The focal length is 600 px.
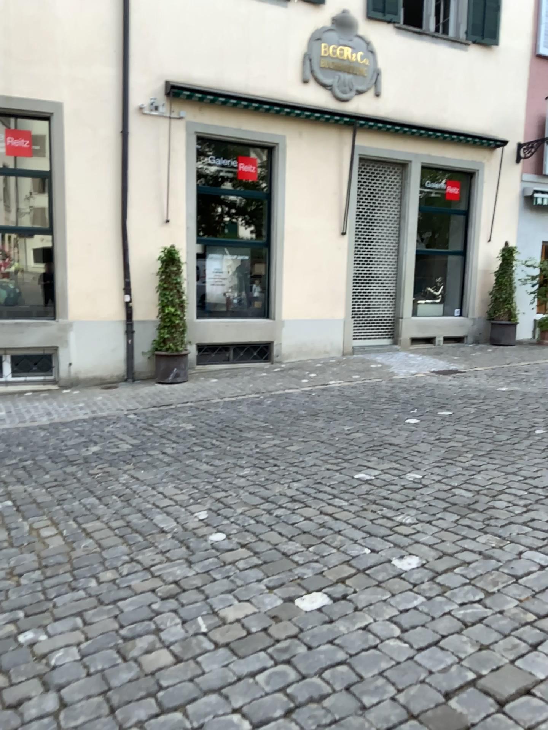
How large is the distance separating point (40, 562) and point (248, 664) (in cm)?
158

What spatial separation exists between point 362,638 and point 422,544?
37.3 inches

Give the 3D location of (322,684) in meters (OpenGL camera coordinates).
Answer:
(0.17, -1.13, -2.12)

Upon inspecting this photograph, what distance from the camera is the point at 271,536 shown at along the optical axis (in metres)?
3.45

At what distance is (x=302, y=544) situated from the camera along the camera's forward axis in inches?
130

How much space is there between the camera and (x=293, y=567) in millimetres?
3033

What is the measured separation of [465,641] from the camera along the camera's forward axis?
7.60 ft

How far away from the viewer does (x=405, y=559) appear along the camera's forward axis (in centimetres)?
304

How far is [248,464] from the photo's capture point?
4957 millimetres

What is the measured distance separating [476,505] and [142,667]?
2.30m

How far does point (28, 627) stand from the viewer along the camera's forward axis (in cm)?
262

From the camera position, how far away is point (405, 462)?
4750 millimetres

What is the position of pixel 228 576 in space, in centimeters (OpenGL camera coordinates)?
(-23, -106, -299)

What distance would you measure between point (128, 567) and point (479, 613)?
175cm

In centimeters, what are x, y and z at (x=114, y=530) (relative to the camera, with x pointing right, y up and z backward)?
(-99, -103, -371)

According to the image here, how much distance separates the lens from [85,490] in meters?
4.53
